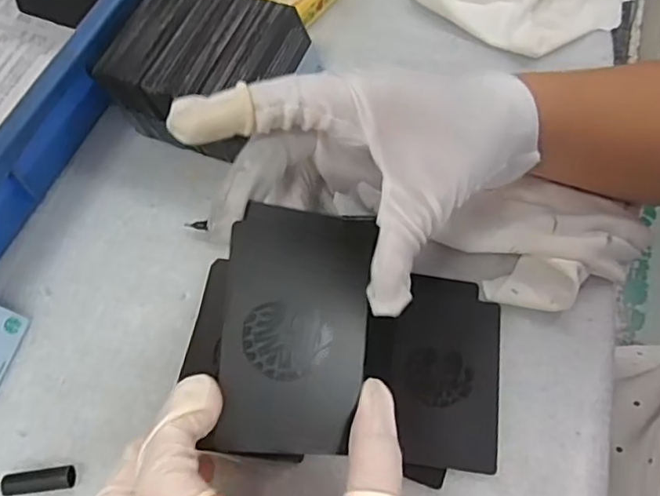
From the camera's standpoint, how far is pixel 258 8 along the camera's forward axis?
1.127 feet

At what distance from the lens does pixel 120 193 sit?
34.6cm

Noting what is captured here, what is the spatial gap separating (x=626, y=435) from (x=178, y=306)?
33.2 centimetres

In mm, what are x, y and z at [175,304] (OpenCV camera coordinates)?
(-82, 30, 314)

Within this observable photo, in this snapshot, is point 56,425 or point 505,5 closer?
point 56,425

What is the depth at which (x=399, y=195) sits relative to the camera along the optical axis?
235 mm

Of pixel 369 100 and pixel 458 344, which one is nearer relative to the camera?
pixel 369 100

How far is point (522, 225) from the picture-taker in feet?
1.014

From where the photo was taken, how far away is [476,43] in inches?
15.34

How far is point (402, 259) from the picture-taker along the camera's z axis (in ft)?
0.750

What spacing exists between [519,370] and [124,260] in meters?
0.218

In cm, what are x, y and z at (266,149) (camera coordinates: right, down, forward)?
(-2.5, -3.9, 23.1)

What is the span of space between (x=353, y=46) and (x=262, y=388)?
0.259 meters

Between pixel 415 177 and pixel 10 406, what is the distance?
0.746 ft

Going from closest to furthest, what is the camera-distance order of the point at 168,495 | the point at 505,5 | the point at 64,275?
1. the point at 168,495
2. the point at 64,275
3. the point at 505,5

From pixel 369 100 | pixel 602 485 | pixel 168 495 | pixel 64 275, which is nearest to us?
pixel 168 495

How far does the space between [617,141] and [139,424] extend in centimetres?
27.5

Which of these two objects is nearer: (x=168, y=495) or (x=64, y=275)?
(x=168, y=495)

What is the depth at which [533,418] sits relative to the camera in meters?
0.286

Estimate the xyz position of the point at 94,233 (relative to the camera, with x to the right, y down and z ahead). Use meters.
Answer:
(-0.133, -0.008, 0.335)

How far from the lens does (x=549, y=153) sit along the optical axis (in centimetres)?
29.2

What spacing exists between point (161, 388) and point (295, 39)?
211 millimetres

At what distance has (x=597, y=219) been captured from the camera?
31.7 centimetres
